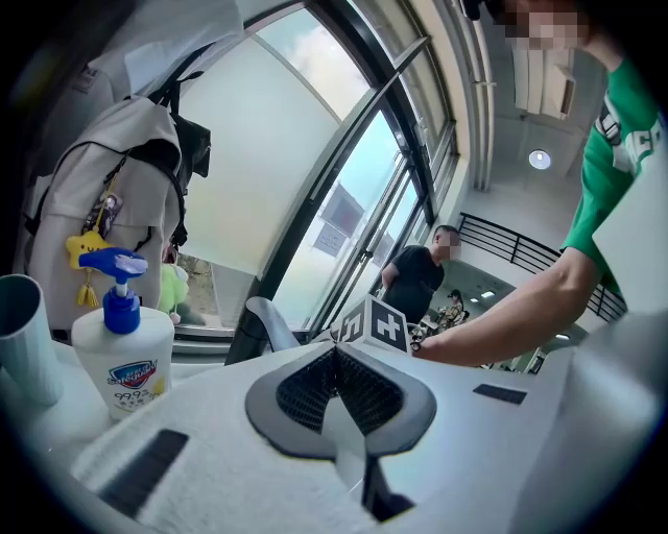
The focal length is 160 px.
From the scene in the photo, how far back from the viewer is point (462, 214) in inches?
133.97

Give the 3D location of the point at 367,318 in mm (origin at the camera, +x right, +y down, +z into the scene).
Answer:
(37, 57, 158)

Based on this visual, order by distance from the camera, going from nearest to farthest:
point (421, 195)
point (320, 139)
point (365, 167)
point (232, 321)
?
point (320, 139)
point (232, 321)
point (365, 167)
point (421, 195)

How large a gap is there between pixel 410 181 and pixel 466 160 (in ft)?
8.607

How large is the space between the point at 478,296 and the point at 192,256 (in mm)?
6965

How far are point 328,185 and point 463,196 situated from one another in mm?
4041

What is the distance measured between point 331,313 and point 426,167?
7.166 feet

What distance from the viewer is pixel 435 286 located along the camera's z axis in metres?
1.081

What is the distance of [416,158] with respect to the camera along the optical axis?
1542 millimetres

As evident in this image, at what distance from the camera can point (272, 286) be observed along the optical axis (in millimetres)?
1043

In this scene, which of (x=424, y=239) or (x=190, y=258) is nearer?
(x=190, y=258)

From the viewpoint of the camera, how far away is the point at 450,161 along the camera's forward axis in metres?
2.762

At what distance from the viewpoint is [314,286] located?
1.425m

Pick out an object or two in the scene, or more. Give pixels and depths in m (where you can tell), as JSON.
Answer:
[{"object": "white pump dispenser", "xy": [124, 361]}, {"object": "person", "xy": [418, 276], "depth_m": 1.017}, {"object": "backpack", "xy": [141, 194]}, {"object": "teal cup", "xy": [24, 334]}]

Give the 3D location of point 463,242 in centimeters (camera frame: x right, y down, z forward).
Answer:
(324.4, -54.5, 323.2)

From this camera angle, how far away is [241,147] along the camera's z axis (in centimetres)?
63.4

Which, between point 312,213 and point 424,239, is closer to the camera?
point 312,213

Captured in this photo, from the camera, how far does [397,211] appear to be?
5.905 feet
